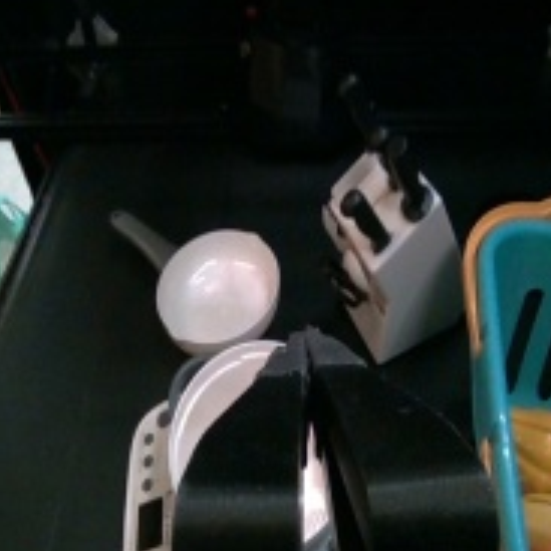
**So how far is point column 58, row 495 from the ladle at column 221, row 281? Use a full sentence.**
The vector from point column 58, row 495 to the ladle at column 221, row 281 has a length of 205 mm.

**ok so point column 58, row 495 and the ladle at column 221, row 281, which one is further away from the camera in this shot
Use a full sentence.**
Of point column 58, row 495 and the ladle at column 221, row 281, the one with the larger depth is the ladle at column 221, row 281.

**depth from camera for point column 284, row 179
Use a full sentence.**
Point column 284, row 179 has a depth from the camera of 595 mm.

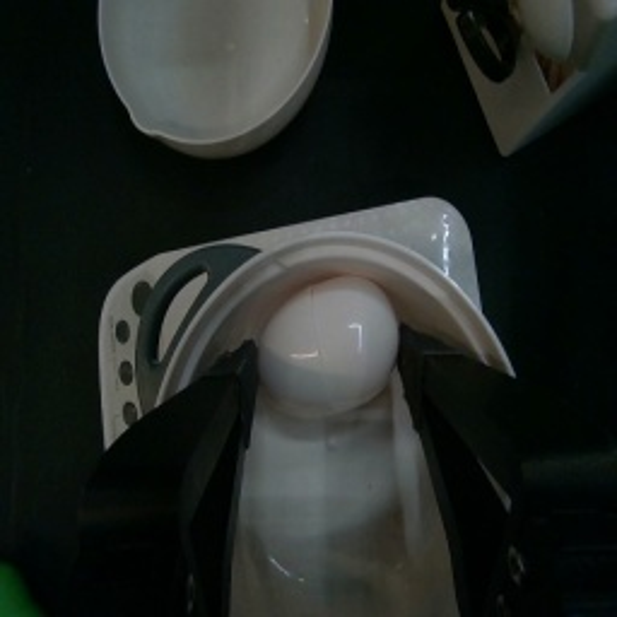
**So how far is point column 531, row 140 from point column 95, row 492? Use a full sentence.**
The vector from point column 531, row 140 to point column 95, row 492 has a length of 222 mm.

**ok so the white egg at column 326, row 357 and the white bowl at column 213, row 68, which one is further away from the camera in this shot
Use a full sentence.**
Of the white egg at column 326, row 357 and the white bowl at column 213, row 68, the one with the larger depth is the white bowl.

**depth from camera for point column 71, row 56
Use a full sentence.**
Point column 71, row 56 has a depth from the camera of 208 mm.

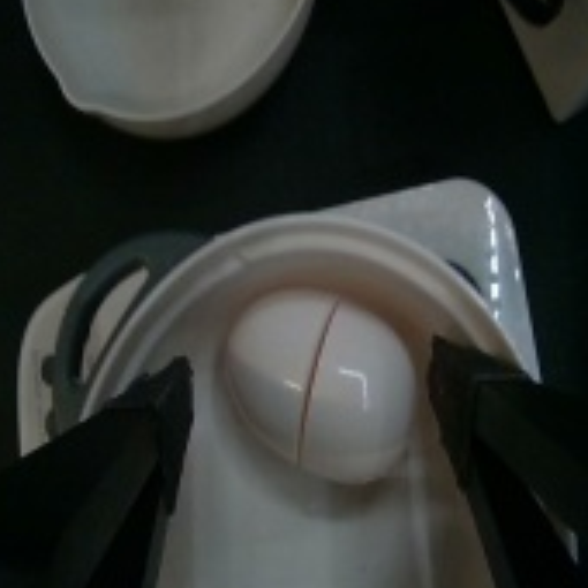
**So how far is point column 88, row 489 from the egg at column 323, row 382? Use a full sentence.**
The vector from point column 88, row 489 to the egg at column 323, row 382 has a length of 67 mm.

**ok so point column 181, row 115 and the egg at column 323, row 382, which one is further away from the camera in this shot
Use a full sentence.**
Of point column 181, row 115 and the egg at column 323, row 382, the one with the larger depth is point column 181, row 115.

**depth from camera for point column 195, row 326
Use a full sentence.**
Point column 195, row 326 has a depth from the camera of 144 mm.

